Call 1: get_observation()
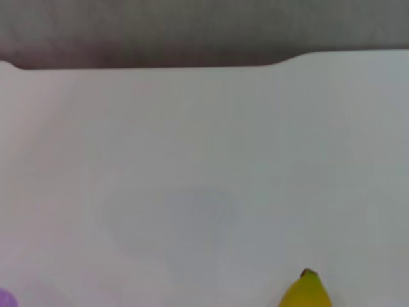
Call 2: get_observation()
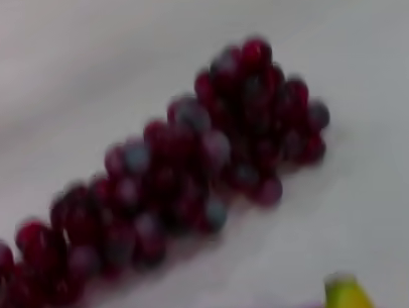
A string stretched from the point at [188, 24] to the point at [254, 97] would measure 148 mm.
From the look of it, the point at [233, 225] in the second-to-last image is 287 mm from the camera.
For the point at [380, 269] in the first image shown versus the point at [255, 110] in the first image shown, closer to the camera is the point at [380, 269] in the first image shown.
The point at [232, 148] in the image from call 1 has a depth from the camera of 342 mm.
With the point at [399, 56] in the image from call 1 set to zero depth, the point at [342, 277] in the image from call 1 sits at -143 mm.
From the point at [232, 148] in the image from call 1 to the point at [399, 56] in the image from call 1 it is 200 mm.
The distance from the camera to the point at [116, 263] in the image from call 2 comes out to 294 mm.
